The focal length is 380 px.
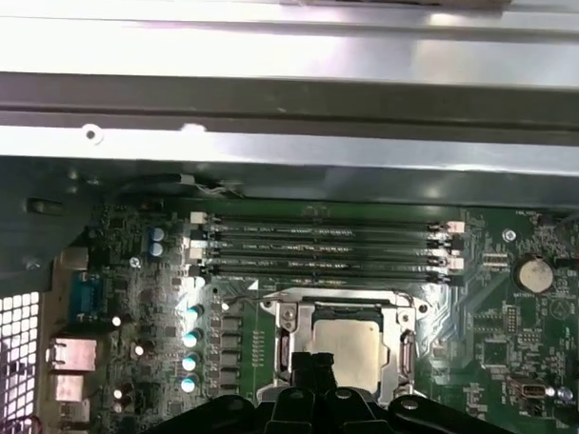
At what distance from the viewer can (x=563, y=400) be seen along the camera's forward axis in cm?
22.5

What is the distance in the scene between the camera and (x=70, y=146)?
0.275ft

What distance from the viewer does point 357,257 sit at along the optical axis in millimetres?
229

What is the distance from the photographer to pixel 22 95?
0.274 feet

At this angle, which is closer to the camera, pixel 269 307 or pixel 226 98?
pixel 226 98

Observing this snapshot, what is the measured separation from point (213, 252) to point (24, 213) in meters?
0.10

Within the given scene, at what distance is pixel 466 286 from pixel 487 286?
1.3 cm

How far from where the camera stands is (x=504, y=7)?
0.860 ft

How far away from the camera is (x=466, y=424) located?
0.10m

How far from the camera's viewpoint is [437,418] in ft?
0.33

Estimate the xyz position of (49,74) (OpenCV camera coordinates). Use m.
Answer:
(-0.054, -0.032, 0.084)

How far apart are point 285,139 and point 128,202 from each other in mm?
178

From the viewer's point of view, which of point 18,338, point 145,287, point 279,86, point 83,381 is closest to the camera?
point 279,86

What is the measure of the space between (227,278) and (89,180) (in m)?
0.10

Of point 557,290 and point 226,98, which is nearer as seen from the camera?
point 226,98

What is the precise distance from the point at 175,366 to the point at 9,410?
0.08 meters

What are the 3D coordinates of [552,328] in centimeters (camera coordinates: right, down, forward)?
(16.1, 6.8, 22.8)

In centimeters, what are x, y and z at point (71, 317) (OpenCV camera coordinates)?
(-12.6, 5.8, 21.5)

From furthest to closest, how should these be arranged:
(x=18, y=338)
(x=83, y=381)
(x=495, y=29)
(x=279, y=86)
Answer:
(x=495, y=29) → (x=83, y=381) → (x=18, y=338) → (x=279, y=86)

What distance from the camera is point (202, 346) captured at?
0.23 m

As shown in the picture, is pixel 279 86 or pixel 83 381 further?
pixel 83 381

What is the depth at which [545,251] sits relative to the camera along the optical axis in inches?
9.09

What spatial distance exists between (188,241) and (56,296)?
7.6 centimetres
